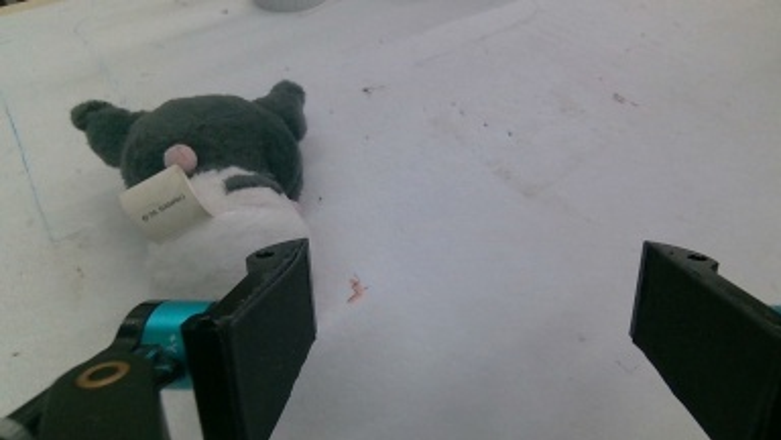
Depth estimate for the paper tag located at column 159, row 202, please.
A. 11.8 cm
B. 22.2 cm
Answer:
A.
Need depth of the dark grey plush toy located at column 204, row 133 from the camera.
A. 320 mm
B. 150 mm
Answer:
B.
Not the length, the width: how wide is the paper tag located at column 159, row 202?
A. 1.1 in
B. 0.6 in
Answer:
B.
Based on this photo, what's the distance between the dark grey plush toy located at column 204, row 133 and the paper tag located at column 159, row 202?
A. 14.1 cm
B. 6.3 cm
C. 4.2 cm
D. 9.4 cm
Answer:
C.
